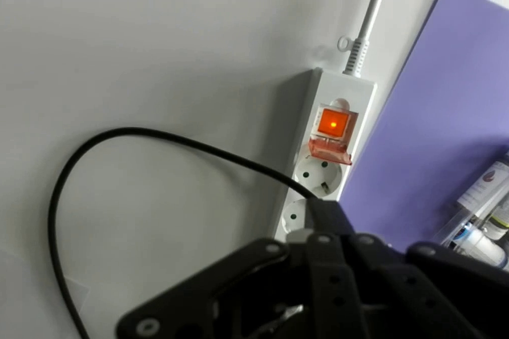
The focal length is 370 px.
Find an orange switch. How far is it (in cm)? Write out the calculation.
Pixel: (333, 122)
Endpoints: (320, 119), (346, 126)
Span in the image = √((346 − 320)² + (126 − 119)²) = 27 px
True span ≈ 2.2 cm
Distance = focal length × true span / span in the image = 370 × 2.2 / 27 = 30.1 cm
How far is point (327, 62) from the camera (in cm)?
32.3
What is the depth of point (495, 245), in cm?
35.3
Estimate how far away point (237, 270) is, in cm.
10.8
